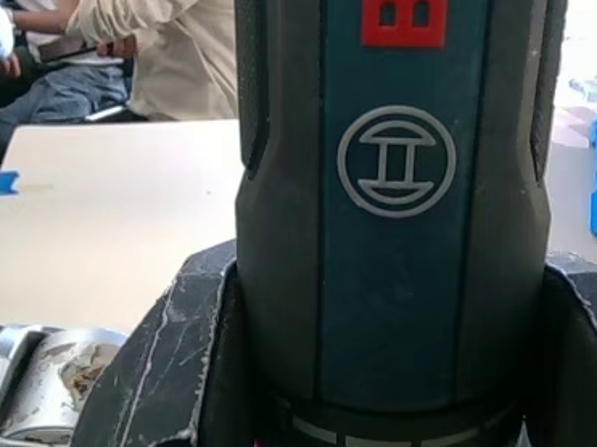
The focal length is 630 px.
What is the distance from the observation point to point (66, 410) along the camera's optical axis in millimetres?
226

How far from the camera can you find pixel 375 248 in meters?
0.064

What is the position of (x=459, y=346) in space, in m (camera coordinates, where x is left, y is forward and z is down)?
(-0.018, 0.068, 0.013)

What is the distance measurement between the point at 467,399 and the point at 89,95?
156.0 cm

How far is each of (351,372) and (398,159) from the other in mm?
25

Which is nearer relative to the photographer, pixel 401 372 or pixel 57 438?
pixel 401 372

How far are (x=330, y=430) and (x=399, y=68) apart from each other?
4.2cm

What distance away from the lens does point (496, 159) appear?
0.060 meters

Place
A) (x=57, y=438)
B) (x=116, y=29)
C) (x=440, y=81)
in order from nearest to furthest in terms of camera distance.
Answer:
1. (x=440, y=81)
2. (x=57, y=438)
3. (x=116, y=29)

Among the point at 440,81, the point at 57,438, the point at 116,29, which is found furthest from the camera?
the point at 116,29

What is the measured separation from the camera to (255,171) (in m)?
0.068

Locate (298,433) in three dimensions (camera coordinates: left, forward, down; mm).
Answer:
(0, 76, 25)

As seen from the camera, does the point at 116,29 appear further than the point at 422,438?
Yes

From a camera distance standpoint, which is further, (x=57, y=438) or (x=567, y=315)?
(x=57, y=438)

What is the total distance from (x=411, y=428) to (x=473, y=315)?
1.5 centimetres

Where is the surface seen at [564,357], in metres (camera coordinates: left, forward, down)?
(-0.030, 0.070, 0.015)

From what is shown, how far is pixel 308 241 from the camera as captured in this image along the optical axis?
0.065 meters

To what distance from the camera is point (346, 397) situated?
71 mm

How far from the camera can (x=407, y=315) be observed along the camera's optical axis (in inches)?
2.60

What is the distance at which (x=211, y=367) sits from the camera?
0.062 m

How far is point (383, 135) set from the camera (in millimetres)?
60

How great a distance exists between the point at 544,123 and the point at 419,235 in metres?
0.017

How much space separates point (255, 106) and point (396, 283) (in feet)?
0.077
